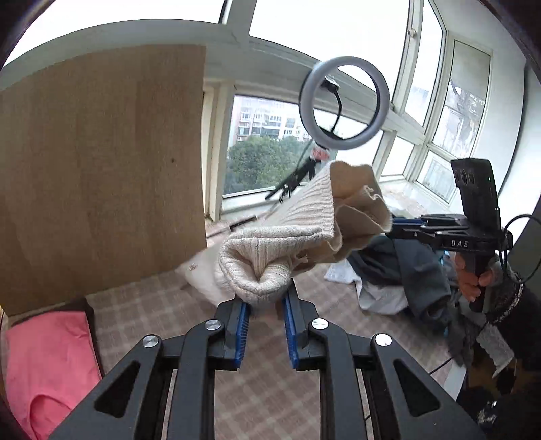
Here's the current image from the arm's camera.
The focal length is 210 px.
closer to camera: the cream ribbed sweater at column 271, row 261 or pixel column 207, row 175? Return JSON.
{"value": "cream ribbed sweater at column 271, row 261"}

I need to know which is nearer the camera, the wooden panel at column 101, row 162 or pixel column 161, row 199. Return JSON.
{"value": "wooden panel at column 101, row 162"}

How distant is the cream ribbed sweater at column 271, row 261 from the wooden panel at column 101, row 162, in inches? Return JSON.
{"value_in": 11.5}

Distance of pixel column 353, row 281 from the lens, in inches? Return JSON.
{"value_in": 16.3}

How far off is pixel column 110, row 324 from whoever took this picture, in inches? Return JSON.
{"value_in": 9.1}

5.7 inches: is pixel column 120, row 138 farther than that from the camera? Return JSON.
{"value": true}

How far away does pixel column 267, row 324 sit from the point where this was shot, in inches? Return JSON.
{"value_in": 12.1}

